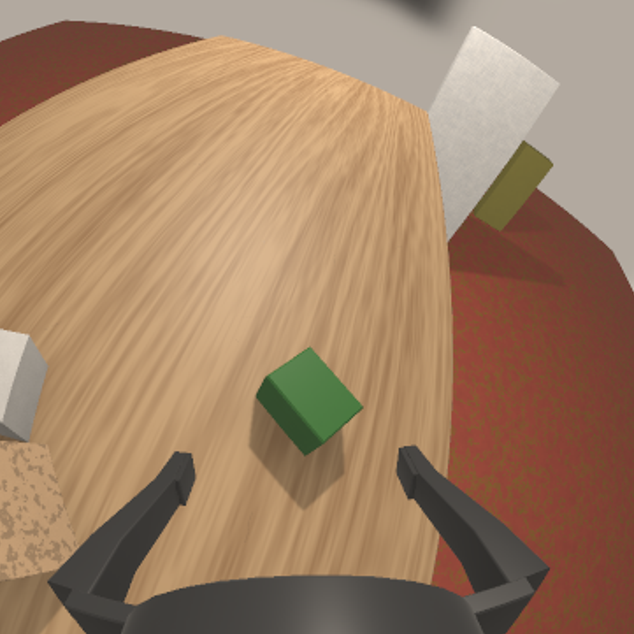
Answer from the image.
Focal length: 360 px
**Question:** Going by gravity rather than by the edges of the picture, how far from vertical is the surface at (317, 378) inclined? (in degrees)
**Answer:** 90°.

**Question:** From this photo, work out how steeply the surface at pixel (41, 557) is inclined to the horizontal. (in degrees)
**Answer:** 51°.

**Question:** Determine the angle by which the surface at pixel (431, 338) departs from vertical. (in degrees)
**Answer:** 90°.

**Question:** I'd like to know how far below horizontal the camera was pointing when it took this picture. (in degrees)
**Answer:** 50°.

